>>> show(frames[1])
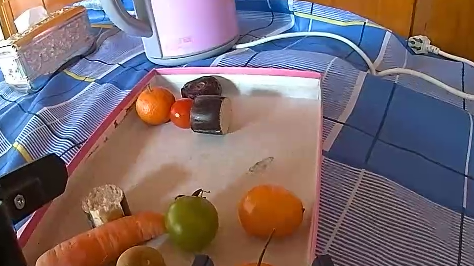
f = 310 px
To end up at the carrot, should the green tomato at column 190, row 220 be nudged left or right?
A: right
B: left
B
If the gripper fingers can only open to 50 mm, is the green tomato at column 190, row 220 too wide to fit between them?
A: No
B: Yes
A
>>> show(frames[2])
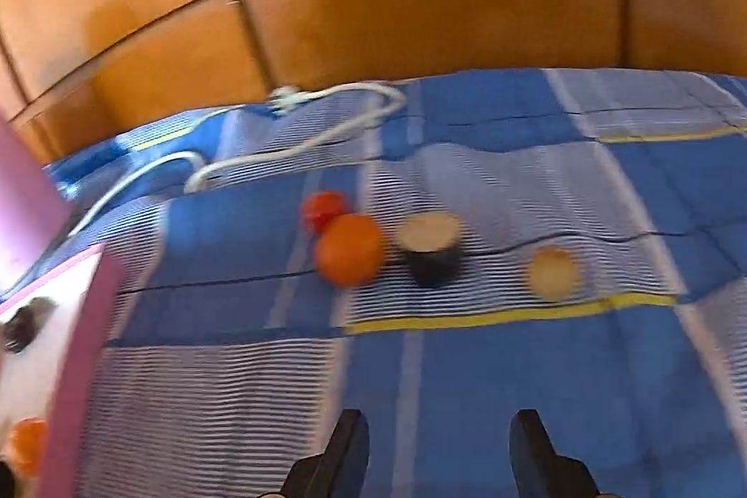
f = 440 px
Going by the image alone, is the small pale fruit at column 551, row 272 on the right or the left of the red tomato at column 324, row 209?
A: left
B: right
B
